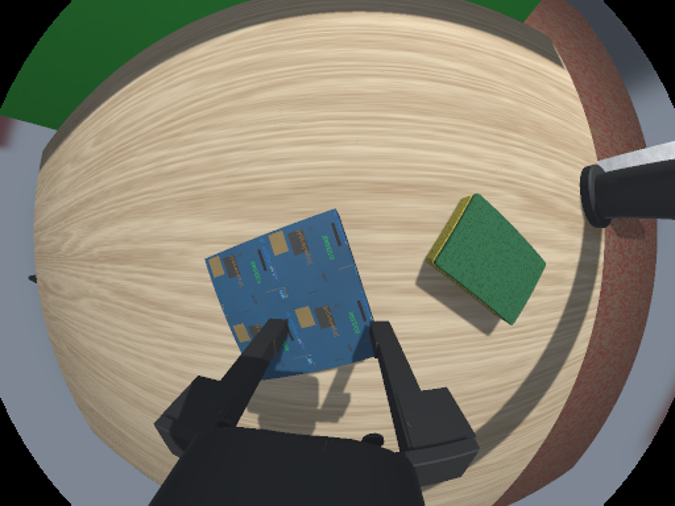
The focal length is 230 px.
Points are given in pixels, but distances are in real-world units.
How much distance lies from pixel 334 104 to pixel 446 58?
153 mm

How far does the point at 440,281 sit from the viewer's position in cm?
19.5

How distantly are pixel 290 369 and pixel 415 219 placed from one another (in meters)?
0.167

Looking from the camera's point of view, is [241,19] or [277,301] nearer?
[277,301]

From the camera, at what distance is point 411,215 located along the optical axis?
19.3cm

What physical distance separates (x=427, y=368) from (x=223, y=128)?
33.1cm

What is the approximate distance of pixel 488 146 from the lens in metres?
0.181

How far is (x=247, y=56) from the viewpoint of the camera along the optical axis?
18.8cm

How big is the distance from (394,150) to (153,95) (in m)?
0.352

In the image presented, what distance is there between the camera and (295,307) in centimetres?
16.2

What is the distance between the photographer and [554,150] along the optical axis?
0.563ft

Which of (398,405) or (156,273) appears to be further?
(156,273)

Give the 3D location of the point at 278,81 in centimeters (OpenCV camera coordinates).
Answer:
(-6.2, -18.3, 18.9)

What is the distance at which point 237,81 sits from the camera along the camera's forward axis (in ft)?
0.629

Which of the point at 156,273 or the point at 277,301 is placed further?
the point at 156,273

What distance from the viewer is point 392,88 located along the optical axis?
183mm

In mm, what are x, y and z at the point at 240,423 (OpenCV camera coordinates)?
(-129, 228, 225)
